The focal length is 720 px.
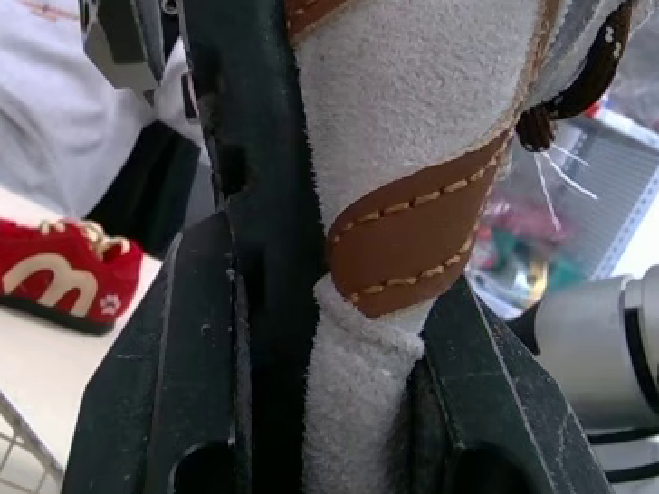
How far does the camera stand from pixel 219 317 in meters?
0.068

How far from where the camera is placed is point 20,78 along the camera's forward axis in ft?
2.787

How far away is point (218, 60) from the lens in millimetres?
75

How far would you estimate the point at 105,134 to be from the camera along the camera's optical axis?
0.903m

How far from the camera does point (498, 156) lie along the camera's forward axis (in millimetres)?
67

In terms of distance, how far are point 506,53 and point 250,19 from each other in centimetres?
2.6

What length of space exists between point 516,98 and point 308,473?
3.9 cm

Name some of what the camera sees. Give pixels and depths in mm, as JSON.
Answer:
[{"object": "red shoe", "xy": [20, 265], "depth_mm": 484}, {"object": "seated person", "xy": [42, 62], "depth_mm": 858}]

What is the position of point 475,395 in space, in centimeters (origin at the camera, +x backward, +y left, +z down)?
(-6.3, -1.2, 1.2)

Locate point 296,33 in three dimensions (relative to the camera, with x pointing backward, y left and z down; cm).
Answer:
(-7.3, 0.3, -2.2)

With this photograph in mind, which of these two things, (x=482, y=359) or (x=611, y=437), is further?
(x=611, y=437)

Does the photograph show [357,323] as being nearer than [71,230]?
Yes

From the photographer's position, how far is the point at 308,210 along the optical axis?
0.072m

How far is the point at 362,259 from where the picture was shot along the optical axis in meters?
0.066

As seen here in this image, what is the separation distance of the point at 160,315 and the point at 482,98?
3.7 centimetres

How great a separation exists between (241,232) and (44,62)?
892mm

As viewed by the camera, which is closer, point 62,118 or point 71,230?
point 71,230

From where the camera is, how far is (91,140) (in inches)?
35.20
